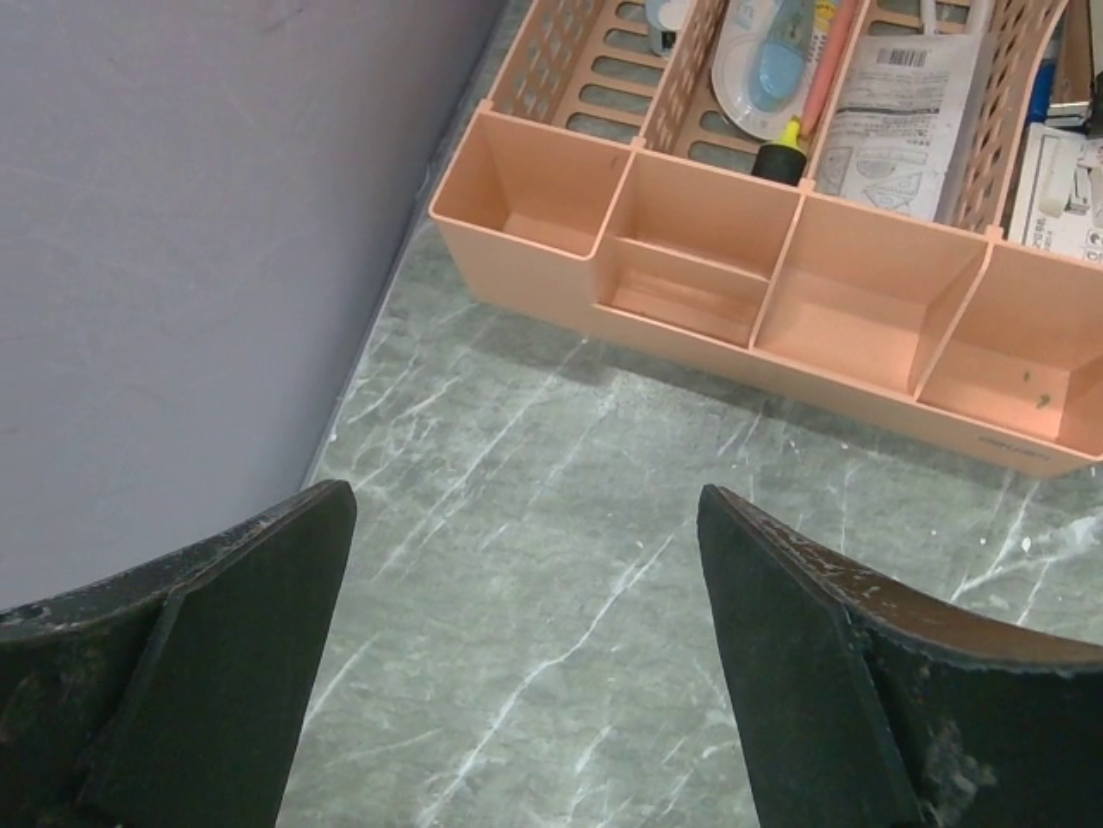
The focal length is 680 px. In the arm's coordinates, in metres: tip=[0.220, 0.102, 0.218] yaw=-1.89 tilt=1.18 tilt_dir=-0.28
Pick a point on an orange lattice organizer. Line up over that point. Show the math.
Orange lattice organizer: pixel (623, 232)
Going straight down, the gripper lands at: (595, 579)
Error right in the picture ≈ 0.019 m
Error up in the picture ≈ 0.166 m
Picture right, in the arm's axes = (cos(yaw), sin(yaw)) = (cos(-1.89), sin(-1.89)) = (-0.314, -0.949)
Picture up, in the arm's axes = (-sin(yaw), cos(yaw)) = (0.949, -0.314)
Move = error right · picture right + error up · picture up = 0.019 · (-0.314, -0.949) + 0.166 · (0.949, -0.314) = (0.152, -0.070) m
New position = tip + move = (0.220, 0.102) + (0.152, -0.070) = (0.372, 0.032) m
Length of the move = √(0.152² + (-0.070)²) = 0.167 m
Already lined up (within 0.02 m)? 0.167 ≥ 0.02, so no
